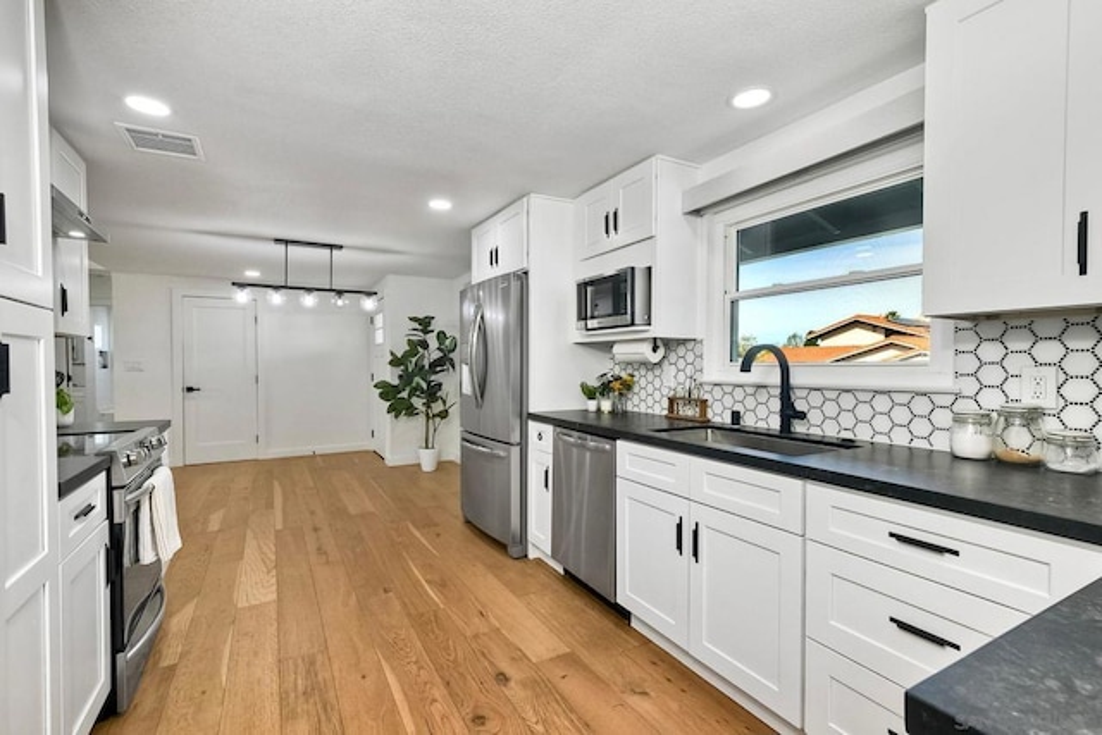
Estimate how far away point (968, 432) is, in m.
1.666
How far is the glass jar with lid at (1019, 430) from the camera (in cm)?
159.0
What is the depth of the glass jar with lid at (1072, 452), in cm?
145.7
